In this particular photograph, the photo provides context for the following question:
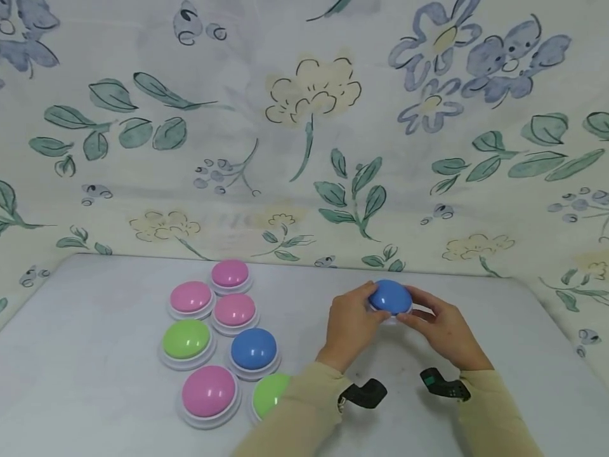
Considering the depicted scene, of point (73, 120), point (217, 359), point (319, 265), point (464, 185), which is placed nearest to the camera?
point (73, 120)

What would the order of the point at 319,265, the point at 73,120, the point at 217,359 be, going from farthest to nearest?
the point at 319,265 > the point at 217,359 > the point at 73,120

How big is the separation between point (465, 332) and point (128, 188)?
59.6 centimetres

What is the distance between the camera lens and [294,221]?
1.938 ft

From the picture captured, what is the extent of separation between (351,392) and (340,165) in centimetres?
36.0

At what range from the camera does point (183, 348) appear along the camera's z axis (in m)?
0.485

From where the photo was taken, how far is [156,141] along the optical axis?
459 mm

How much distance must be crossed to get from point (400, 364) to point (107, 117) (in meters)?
0.620

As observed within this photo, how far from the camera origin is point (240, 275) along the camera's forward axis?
24.06 inches

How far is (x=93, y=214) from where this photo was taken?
55.6 cm

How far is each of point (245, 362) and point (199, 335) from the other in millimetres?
91

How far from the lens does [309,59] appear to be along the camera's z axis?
39.9 centimetres

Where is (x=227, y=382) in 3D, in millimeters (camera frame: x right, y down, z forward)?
(-112, 248, 444)

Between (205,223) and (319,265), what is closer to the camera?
(205,223)

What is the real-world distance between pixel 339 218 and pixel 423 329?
9.79 inches

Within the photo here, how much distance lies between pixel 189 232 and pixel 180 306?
157mm

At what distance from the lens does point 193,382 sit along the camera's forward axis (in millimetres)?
429

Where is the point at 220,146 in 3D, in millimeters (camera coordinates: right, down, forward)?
(-132, -142, 476)

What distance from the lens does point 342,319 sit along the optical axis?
0.440 meters

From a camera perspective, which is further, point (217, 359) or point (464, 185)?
point (464, 185)

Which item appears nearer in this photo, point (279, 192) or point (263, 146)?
point (263, 146)

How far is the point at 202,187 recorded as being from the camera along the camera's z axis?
1.731 feet

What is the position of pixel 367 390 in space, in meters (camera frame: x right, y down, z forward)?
(0.080, 0.229, 0.397)
